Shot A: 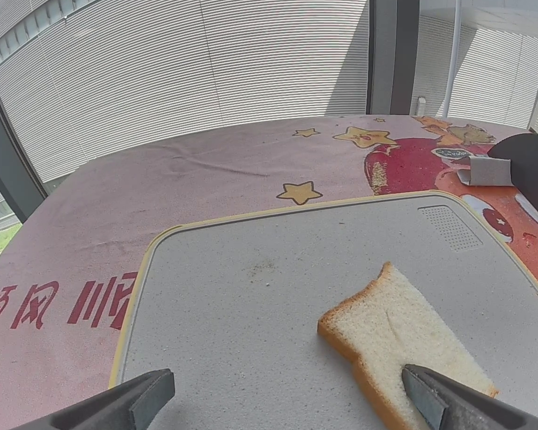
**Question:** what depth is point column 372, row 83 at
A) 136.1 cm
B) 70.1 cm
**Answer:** B

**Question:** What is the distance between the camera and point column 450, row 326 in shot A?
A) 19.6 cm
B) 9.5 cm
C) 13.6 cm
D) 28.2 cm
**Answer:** B

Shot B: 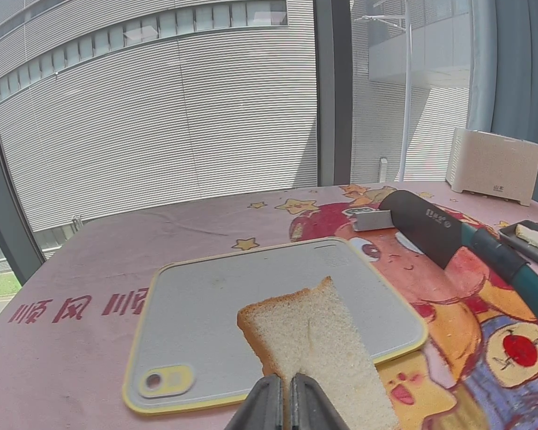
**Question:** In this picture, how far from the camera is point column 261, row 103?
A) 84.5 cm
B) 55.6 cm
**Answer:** A

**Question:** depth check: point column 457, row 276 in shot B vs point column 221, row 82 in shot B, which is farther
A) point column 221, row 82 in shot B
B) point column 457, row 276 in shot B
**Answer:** A

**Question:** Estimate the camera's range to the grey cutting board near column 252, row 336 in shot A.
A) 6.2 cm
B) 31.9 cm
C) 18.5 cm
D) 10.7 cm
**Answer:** D

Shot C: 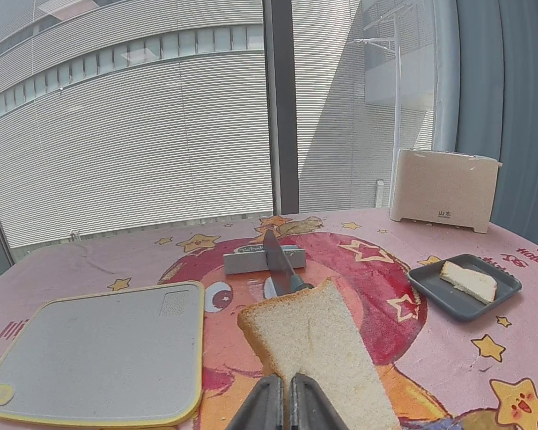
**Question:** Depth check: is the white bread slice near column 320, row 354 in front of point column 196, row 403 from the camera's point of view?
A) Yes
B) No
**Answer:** A

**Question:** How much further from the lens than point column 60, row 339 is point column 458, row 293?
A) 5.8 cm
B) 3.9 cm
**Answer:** B

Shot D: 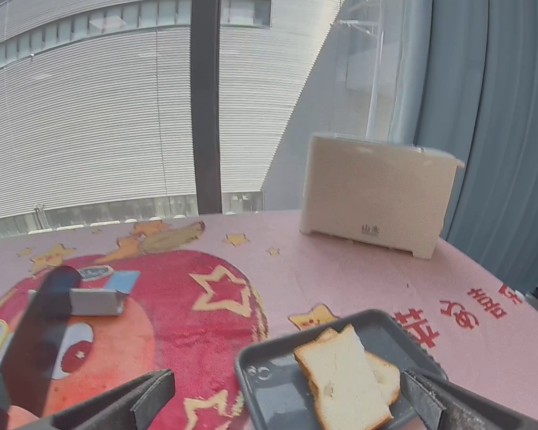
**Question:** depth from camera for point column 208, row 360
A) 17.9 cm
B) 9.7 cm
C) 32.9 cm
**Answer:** A

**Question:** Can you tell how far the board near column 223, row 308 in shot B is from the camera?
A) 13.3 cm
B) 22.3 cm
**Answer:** B

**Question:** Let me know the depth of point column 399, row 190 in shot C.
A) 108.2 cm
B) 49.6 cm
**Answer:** B

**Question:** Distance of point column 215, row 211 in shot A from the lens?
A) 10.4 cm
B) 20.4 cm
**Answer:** B

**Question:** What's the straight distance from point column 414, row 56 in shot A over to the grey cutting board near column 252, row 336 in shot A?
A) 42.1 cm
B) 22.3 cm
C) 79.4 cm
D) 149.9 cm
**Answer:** C

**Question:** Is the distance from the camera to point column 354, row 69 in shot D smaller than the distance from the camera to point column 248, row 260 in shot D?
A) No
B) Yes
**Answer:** A

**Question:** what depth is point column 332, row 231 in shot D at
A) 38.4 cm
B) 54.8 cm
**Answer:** A

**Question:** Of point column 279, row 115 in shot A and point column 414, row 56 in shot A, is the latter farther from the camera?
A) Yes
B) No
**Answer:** B

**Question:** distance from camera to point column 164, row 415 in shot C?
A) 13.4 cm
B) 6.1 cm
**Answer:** A

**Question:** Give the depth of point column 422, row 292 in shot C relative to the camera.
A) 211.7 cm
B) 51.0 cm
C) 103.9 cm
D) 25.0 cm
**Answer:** D

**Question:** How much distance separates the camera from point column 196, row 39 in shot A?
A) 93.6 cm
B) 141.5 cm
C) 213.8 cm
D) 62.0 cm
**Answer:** D

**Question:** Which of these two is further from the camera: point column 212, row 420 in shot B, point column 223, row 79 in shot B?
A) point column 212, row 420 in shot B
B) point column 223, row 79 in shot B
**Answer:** B

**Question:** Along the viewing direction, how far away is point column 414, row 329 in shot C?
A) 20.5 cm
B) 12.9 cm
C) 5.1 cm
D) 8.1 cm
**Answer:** A

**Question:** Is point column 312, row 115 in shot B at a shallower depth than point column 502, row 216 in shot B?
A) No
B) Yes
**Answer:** A

